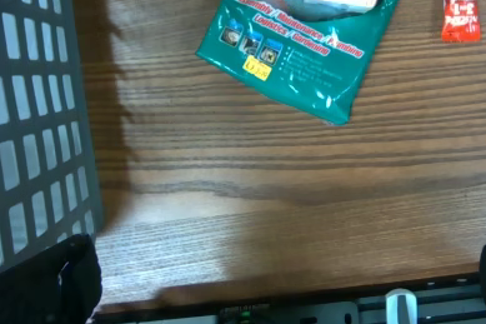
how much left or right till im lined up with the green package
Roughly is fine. Just about 1 centimeter right.
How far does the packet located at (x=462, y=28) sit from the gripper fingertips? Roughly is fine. Something like 31 centimeters.
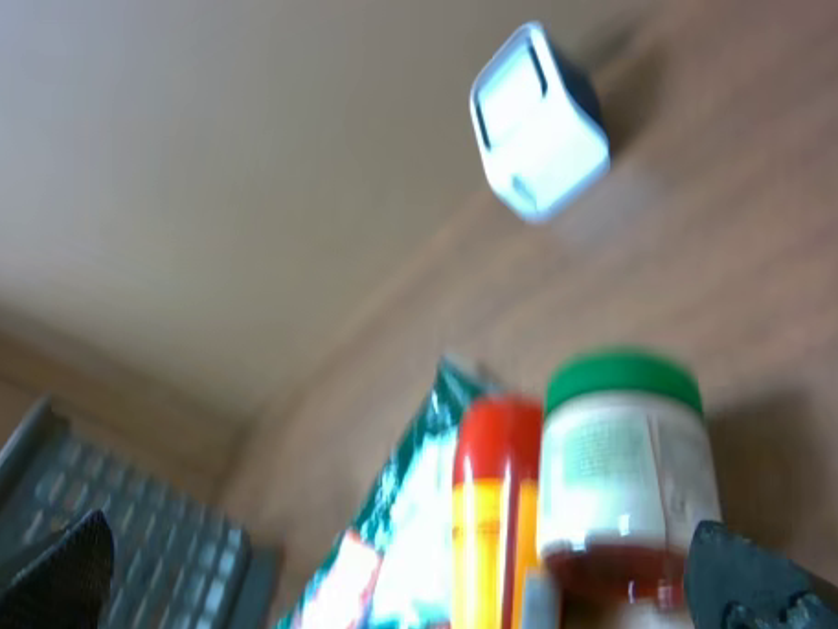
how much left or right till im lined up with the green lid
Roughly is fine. Just about 9 centimeters right.
